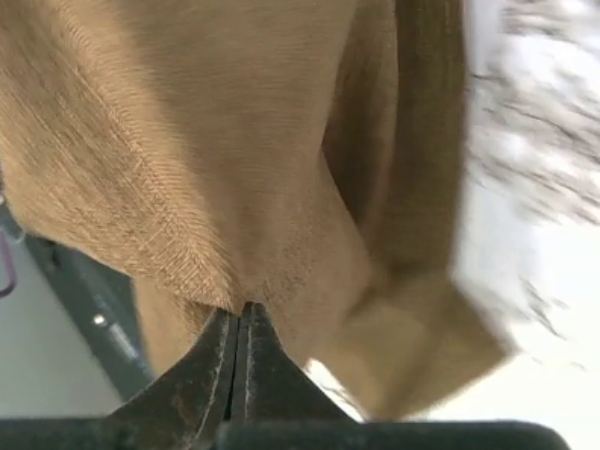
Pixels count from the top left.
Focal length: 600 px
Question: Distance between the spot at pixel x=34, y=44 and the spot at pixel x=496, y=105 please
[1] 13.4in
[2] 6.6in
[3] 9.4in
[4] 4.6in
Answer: 2

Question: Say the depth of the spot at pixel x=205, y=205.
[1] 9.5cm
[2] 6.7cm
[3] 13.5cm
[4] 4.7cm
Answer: 3

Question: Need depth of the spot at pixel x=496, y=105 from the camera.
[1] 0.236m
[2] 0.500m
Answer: 1

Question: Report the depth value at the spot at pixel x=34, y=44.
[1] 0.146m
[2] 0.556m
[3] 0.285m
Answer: 1

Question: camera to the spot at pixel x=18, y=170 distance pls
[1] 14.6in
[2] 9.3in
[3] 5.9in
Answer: 3

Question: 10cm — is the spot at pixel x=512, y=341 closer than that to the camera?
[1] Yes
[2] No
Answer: 2

